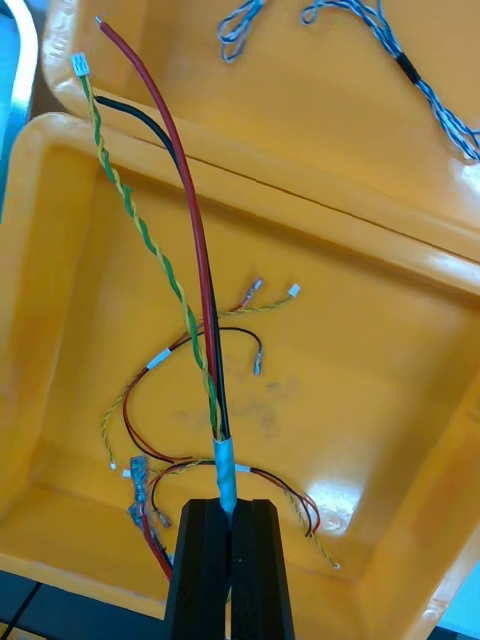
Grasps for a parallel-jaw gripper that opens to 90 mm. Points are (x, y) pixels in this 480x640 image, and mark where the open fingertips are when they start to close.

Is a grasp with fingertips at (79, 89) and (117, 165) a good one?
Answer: No

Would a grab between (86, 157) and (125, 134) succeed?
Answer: Yes

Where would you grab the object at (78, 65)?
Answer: [[62, 133], [136, 122]]

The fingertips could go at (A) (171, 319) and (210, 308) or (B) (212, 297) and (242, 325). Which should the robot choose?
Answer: A

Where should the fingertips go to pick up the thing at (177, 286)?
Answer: [[160, 323], [220, 304]]

